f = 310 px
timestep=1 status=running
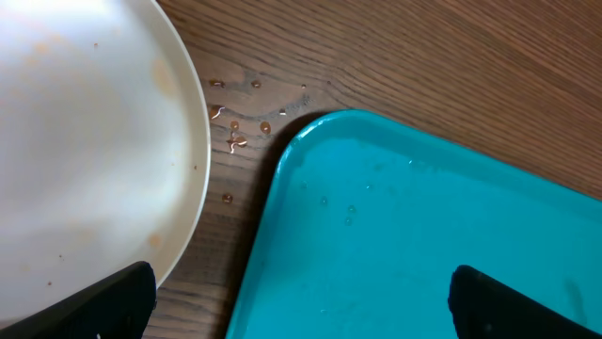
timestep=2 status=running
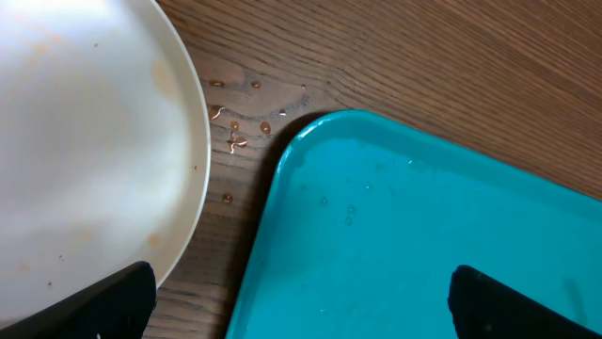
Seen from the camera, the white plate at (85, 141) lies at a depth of 14 cm.
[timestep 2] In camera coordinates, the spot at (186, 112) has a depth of 15 cm.
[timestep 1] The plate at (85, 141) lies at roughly 14 cm from the camera.
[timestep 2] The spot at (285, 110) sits 18 cm from the camera.
